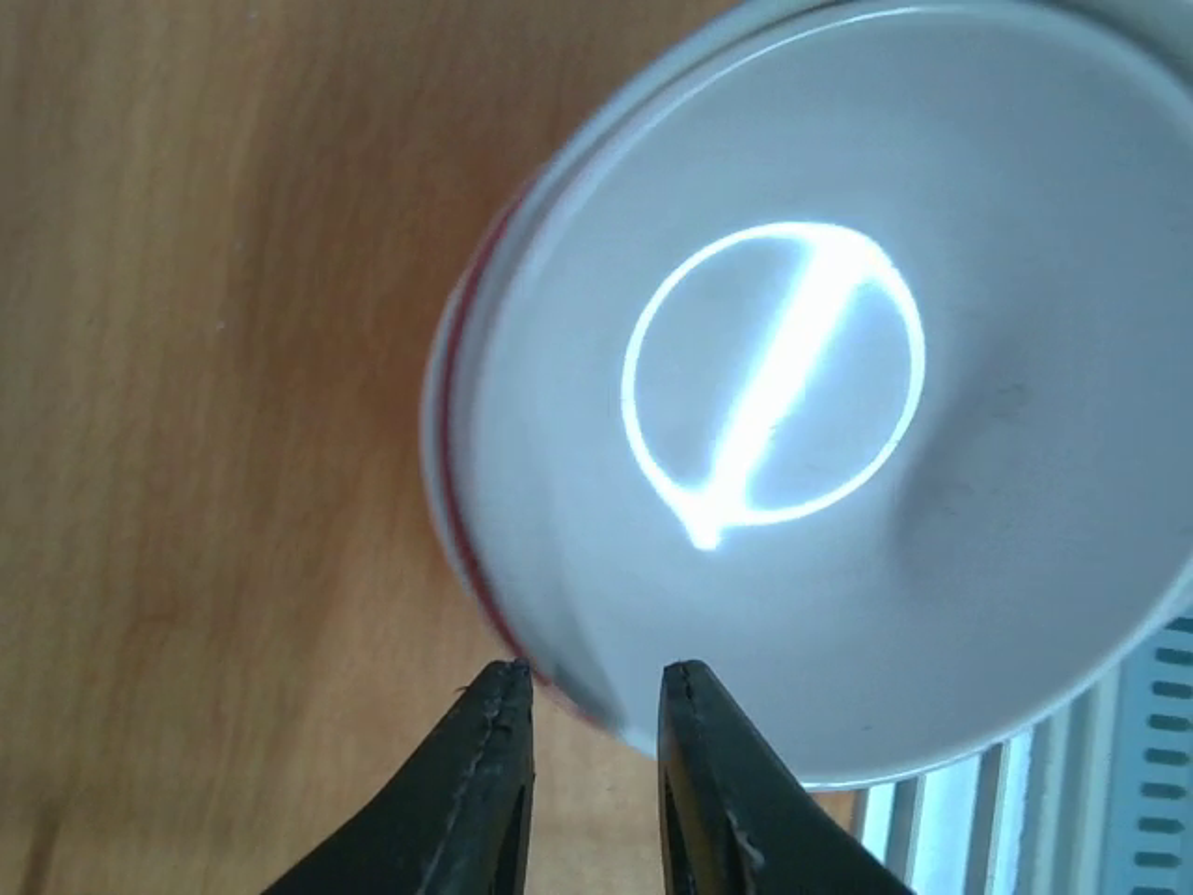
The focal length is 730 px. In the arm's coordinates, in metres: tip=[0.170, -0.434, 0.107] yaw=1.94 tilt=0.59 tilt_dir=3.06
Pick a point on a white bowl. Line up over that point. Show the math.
White bowl: at (809, 377)
Spot straight below the gripper: (580, 685)
Error right in the picture: about 0.042 m
Error up in the picture: about 0.047 m
Picture right, in the arm's axes = (cos(yaw), sin(yaw)) = (cos(1.94), sin(1.94)) = (-0.361, 0.933)
Picture up, in the arm's axes = (-sin(yaw), cos(yaw)) = (-0.933, -0.361)
Move = error right * picture right + error up * picture up = 0.042 * (-0.361, 0.933) + 0.047 * (-0.933, -0.361) = (-0.059, 0.022) m
New position = tip + move = (0.170, -0.434) + (-0.059, 0.022) = (0.111, -0.412) m
Length of the move = sqrt((-0.059)^2 + 0.022^2) = 0.063 m
Lined up before moving (within 0.02 m)? 0.063 >= 0.02, so no
